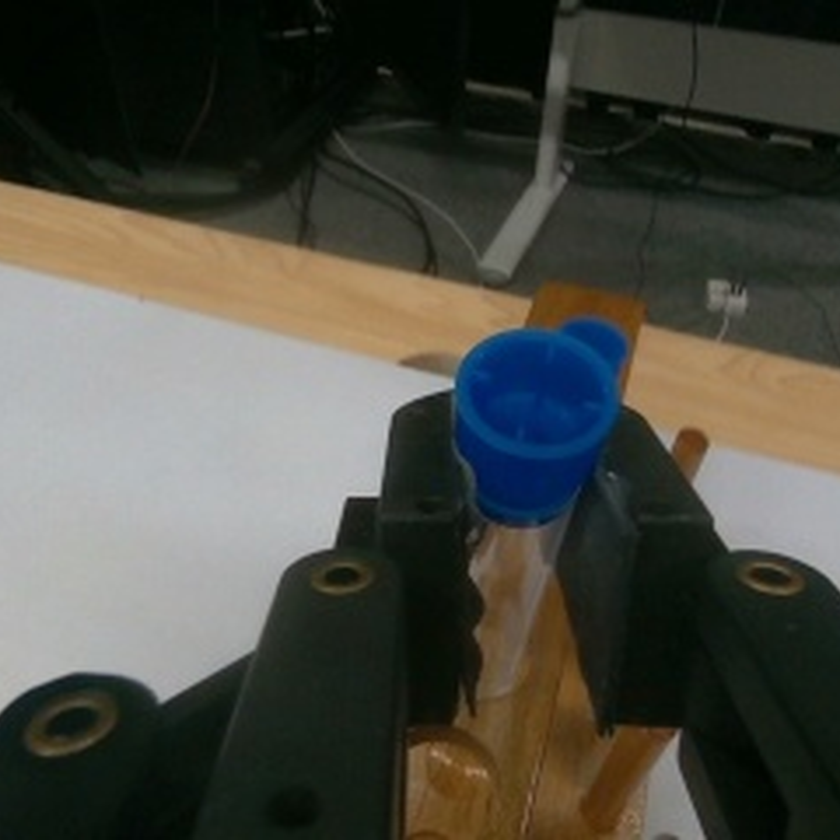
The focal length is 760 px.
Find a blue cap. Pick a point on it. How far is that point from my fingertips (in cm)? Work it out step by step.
Where the fingertips would meet: pixel (496, 462), depth: about 11.2 cm
Blue cap: pixel (537, 397), depth: about 8.6 cm
Ahead = object depth - fingertip depth = 8.6 - 11.2 = -2.6 cm
Right of the fingertips: about 0.3 cm
Down from the fingertips: about -0.9 cm
Straight-line distance = sqrt(ahead^2 + right^2 + down^2) = sqrt((-2.6)^2 + 0.3^2 + (-0.9)^2) = 2.8 cm
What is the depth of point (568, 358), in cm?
8.4
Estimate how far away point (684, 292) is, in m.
1.474
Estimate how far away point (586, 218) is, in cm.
164.8
